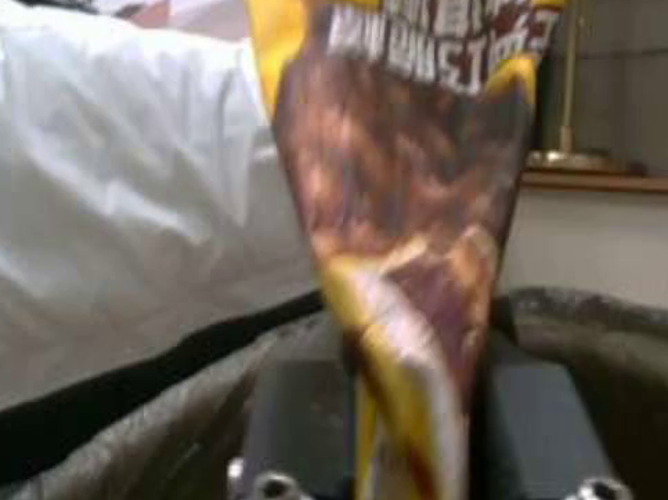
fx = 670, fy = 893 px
### Out of the point at [228, 192] and the point at [90, 180], which one is the farther away?
the point at [228, 192]

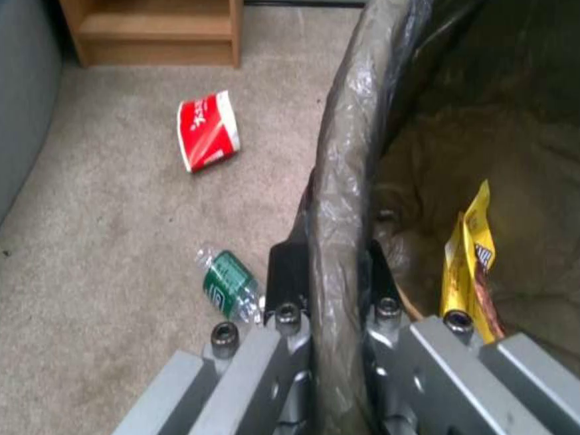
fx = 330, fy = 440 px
### Out of the point at [55, 335] and the point at [214, 68], which one is the farther away?
the point at [214, 68]

